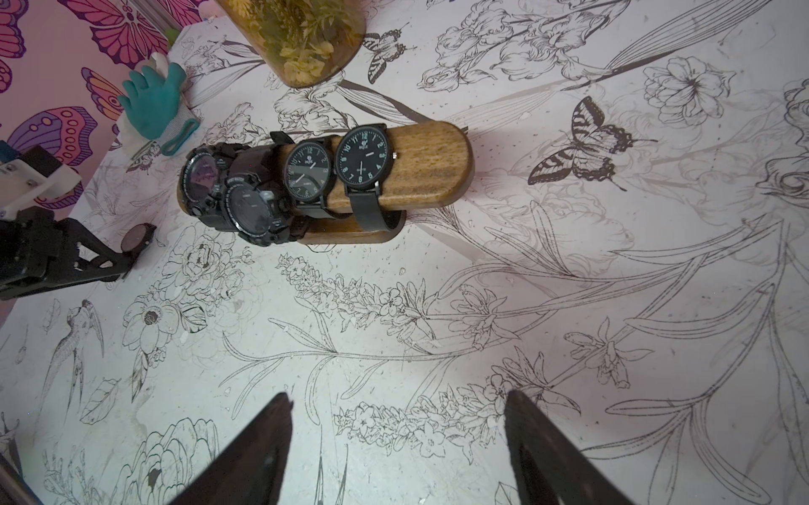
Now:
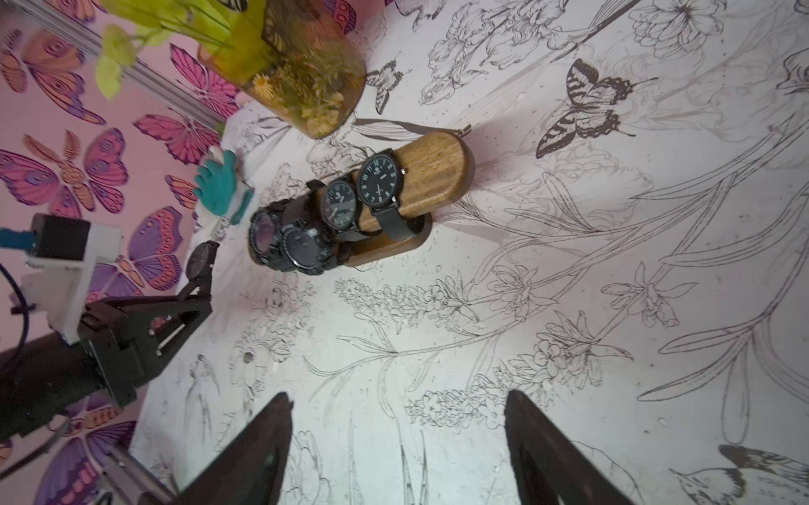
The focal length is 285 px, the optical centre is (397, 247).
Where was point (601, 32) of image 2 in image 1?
[615, 78]
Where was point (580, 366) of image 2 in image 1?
hidden
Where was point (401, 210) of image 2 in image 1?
[382, 198]
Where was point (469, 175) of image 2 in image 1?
[467, 182]
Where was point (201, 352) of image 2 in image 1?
[88, 298]
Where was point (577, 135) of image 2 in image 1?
[572, 173]
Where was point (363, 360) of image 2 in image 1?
[295, 352]
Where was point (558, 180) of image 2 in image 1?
[545, 213]
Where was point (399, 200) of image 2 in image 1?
[382, 188]
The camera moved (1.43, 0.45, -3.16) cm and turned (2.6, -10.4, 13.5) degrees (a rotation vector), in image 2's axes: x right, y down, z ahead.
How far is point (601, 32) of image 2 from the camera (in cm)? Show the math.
Match in image 1: (615, 78)
Lens distortion: small, but non-square pixels can throw off triangulation
Depth by eye ≈ 24.8 cm
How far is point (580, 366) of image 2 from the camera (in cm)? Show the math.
Match in image 1: hidden, so can't triangulate
Depth by eye ≈ 19.2 cm
